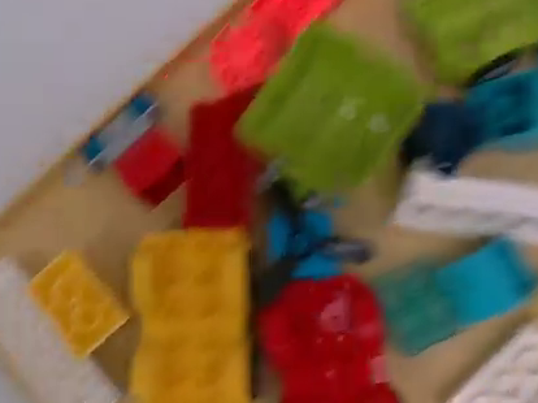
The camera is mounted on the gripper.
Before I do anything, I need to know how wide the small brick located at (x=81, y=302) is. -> 3.4 cm
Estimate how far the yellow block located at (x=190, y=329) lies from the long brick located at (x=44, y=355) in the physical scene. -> 8.6 cm
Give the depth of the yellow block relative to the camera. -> 24.5 cm
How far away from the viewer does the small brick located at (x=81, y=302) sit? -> 26.2 cm
